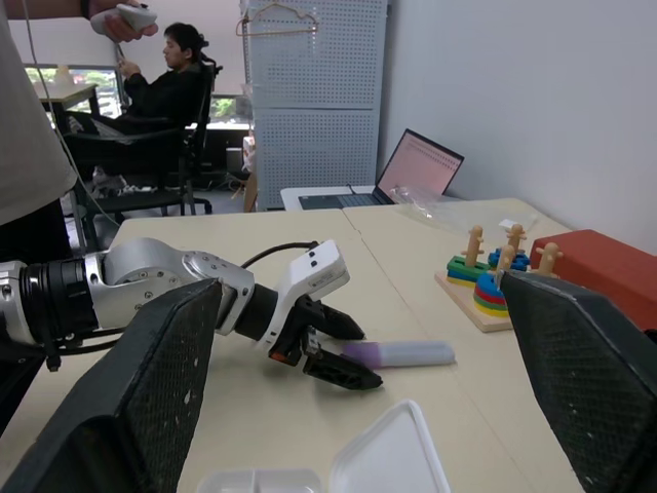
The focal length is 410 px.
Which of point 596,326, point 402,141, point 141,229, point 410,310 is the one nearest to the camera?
point 596,326

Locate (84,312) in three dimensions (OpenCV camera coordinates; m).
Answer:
(-0.173, 0.049, 0.291)

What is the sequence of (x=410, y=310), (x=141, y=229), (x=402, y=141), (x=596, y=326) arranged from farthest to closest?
(x=402, y=141)
(x=141, y=229)
(x=410, y=310)
(x=596, y=326)

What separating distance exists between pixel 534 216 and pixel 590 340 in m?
0.838

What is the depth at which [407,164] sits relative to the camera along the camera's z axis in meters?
1.219

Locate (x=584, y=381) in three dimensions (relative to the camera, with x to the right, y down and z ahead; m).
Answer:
(0.046, 0.024, 0.070)

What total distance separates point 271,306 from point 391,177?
1.001 meters

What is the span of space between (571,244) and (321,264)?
1.430 ft

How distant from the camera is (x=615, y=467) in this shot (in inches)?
2.53

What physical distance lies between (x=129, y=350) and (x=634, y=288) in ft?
1.896

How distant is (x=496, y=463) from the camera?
0.322 m

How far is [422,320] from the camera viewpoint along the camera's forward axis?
49.1cm

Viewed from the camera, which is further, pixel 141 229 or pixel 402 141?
pixel 402 141

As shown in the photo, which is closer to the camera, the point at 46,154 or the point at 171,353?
the point at 171,353

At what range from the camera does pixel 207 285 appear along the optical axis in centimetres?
9.7

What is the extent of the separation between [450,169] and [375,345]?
72.5cm

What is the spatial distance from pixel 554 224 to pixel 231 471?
74.3cm

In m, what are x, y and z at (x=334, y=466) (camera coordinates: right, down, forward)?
(0.008, 0.162, 0.295)

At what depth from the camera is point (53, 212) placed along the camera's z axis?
0.855 metres

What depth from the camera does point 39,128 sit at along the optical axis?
0.791 m

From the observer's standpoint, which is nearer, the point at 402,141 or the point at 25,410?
the point at 25,410

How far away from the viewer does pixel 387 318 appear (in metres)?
0.491

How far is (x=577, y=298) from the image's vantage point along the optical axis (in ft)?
0.241
